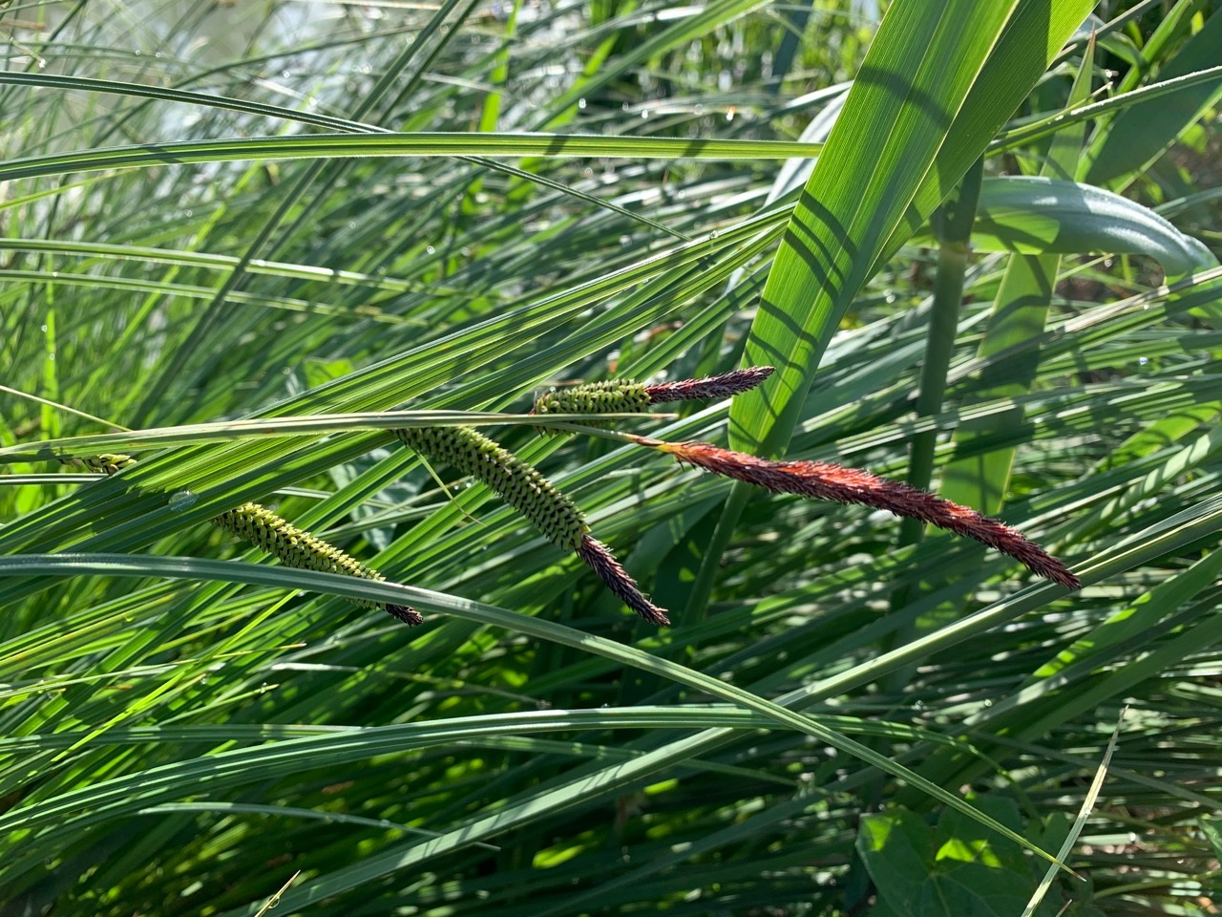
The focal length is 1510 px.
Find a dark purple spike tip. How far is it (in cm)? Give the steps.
Location: (620, 581)
Opposite edges: (581, 537), (663, 627)
Size in pixels = sqrt((663 - 581)^2 + (627 - 537)^2) = 122 px
Actual size: about 1.4 cm
Distance from the camera = focal length * actual size / size in pixels = 1510 * 1.4 / 122 = 17.3 cm
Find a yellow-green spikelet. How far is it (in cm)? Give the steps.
Location: (502, 479)
Opposite edges: (397, 429), (585, 532)
Size in pixels = sqrt((585 - 397)^2 + (532 - 429)^2) = 214 px
Actual size: about 2.7 cm
Distance from the camera = focal length * actual size / size in pixels = 1510 * 2.7 / 214 = 19.1 cm
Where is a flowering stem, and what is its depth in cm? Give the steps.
Location: (867, 496)
Opposite edges: (632, 437), (1076, 576)
Size in pixels = sqrt((1076 - 632)^2 + (576 - 437)^2) = 465 px
Actual size: about 4.8 cm
Distance from the camera = focal length * actual size / size in pixels = 1510 * 4.8 / 465 = 15.6 cm
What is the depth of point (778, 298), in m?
0.21
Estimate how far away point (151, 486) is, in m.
0.19
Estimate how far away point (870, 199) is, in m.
0.20
